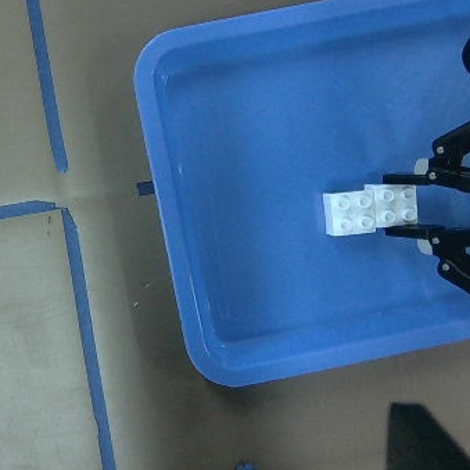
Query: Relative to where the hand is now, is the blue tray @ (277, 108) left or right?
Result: right
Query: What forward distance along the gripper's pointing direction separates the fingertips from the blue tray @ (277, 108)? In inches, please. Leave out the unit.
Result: 13.8
